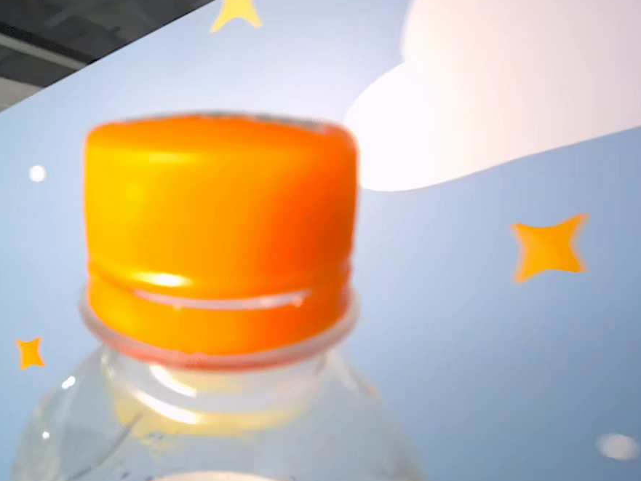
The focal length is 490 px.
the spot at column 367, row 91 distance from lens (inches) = 21
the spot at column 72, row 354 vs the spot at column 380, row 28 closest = spot at column 380, row 28
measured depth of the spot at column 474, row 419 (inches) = 22
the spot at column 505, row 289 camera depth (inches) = 21
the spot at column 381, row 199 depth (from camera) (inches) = 22
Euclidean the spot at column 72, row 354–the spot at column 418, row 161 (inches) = 19
